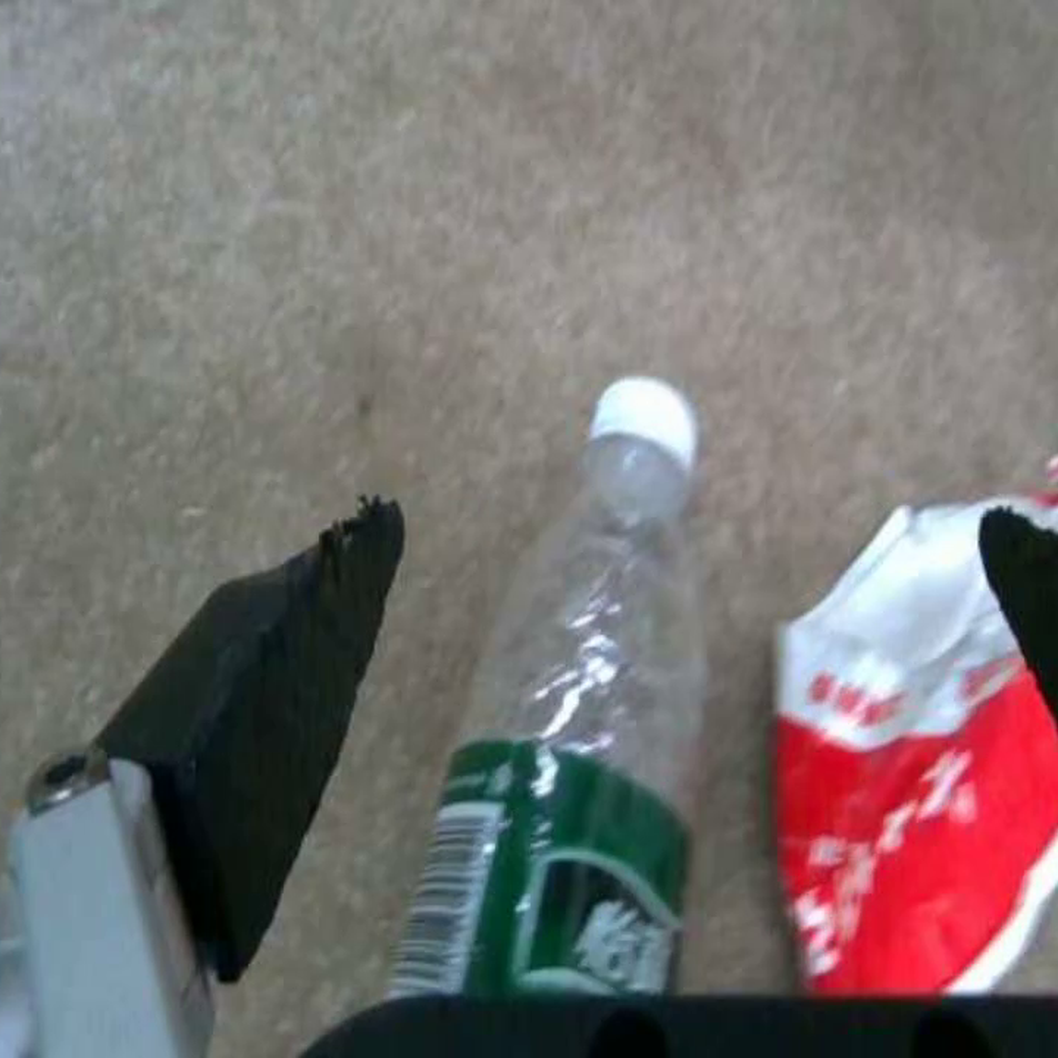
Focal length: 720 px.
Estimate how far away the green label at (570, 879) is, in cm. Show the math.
Actual size ≈ 5.4 cm
Edge pixels: (427, 864), (681, 892)
Apparent size = √((681 − 427)² + (892 − 864)²) = 256 px
Depth = focal length × actual size ÷ apparent size = 720 × 5.4 ÷ 256 = 15.2 cm
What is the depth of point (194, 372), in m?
0.209
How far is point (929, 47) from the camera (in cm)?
36.8
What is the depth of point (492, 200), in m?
0.259
